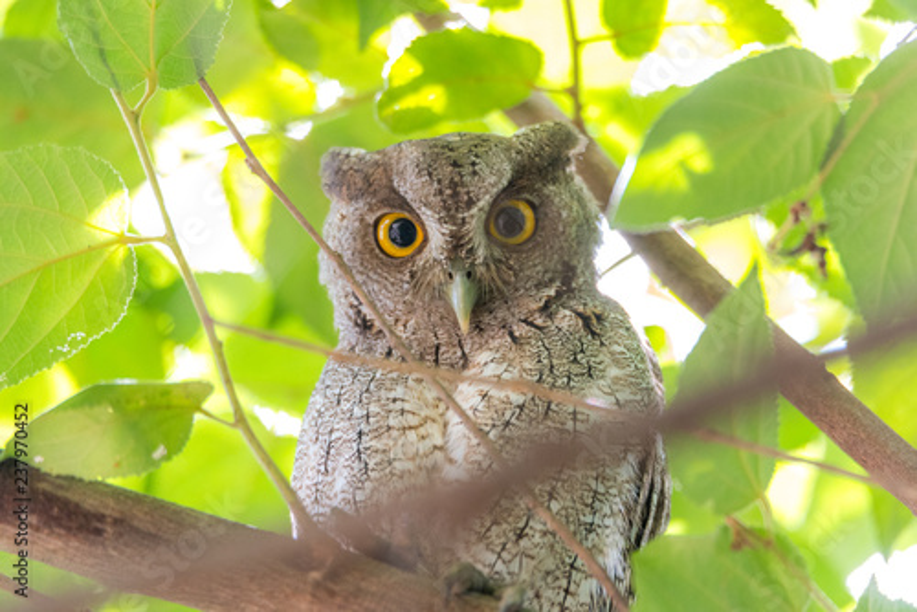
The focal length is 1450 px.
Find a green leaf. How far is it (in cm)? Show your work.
Position in the image: (745, 422)
Edges: (718, 512), (754, 268)
Apparent span = √((754 - 718)² + (512 - 268)²) = 247 px
Physical span ≈ 5.8 cm
Depth = focal length × physical span / apparent span = 1450 × 5.8 / 247 = 34.0 cm
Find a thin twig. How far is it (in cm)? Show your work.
Position in the image: (211, 328)
Edges: (112, 90), (318, 537)
Apparent span = √((318 - 112)² + (537 - 90)²) = 492 px
Physical span ≈ 12.2 cm
Depth = focal length × physical span / apparent span = 1450 × 12.2 / 492 = 36.0 cm
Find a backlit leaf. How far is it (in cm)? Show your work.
Position in the image: (732, 142)
Edges: (615, 220), (829, 77)
Apparent span = √((829 - 615)² + (220 - 77)²) = 257 px
Physical span ≈ 6.3 cm
Depth = focal length × physical span / apparent span = 1450 × 6.3 / 257 = 35.5 cm
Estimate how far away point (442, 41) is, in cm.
45.2
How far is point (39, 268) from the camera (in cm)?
36.9
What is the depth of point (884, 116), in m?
0.35
